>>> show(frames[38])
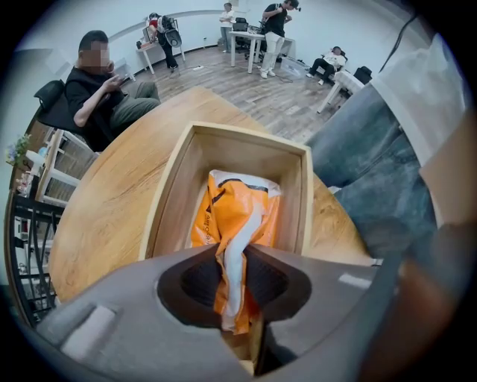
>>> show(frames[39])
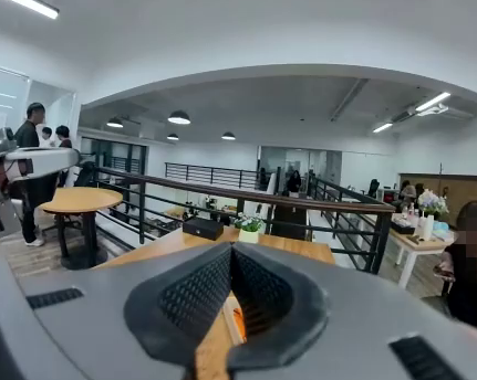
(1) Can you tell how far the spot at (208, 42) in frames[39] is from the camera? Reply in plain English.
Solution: About 4.5 ft from the camera.
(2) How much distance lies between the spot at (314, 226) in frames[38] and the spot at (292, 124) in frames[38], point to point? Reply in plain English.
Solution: ~4.9 ft
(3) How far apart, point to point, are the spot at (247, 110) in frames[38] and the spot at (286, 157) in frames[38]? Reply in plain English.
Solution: ~4.9 ft
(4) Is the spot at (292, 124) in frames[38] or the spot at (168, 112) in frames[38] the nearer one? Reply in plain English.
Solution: Closer: the spot at (168, 112) in frames[38]
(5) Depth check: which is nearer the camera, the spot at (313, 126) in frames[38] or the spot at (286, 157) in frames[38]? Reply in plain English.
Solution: The spot at (286, 157) in frames[38] sits closer.
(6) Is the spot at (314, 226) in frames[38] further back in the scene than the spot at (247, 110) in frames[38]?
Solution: no
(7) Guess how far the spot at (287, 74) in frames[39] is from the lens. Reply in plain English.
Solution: It's about 4.4 ft away.
